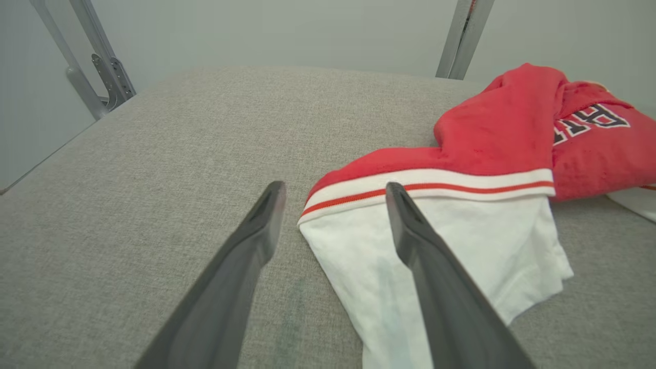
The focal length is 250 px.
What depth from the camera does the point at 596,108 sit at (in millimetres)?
189

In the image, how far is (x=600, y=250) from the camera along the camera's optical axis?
160mm

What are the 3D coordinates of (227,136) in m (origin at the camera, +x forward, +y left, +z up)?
(0.242, 0.097, 0.038)

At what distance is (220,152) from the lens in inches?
8.85

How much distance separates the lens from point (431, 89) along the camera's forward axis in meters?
0.326

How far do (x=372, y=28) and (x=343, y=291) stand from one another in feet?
2.106

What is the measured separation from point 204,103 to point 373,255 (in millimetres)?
263

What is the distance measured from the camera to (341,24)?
611 mm

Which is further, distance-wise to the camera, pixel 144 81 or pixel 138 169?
pixel 144 81

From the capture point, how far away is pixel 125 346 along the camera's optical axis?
0.124 m

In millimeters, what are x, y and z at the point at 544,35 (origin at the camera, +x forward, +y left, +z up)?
(555, -503, 326)

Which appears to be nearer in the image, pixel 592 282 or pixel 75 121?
pixel 592 282

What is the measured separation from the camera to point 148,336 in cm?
12.8

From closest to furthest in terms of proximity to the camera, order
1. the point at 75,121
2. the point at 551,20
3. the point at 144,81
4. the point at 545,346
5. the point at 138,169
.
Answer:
the point at 545,346 < the point at 138,169 < the point at 551,20 < the point at 75,121 < the point at 144,81

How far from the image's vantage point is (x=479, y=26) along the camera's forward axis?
1.868 feet

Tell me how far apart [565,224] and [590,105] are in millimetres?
106

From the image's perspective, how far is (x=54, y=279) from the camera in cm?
14.5

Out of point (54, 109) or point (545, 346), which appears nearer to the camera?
point (545, 346)

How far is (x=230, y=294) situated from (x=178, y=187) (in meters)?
0.164

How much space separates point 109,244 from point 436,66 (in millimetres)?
724

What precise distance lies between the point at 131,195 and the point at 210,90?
17.9cm

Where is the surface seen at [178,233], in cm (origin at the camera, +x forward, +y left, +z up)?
(16.7, 10.1, -3.9)

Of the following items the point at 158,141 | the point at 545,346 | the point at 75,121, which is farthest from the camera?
the point at 75,121
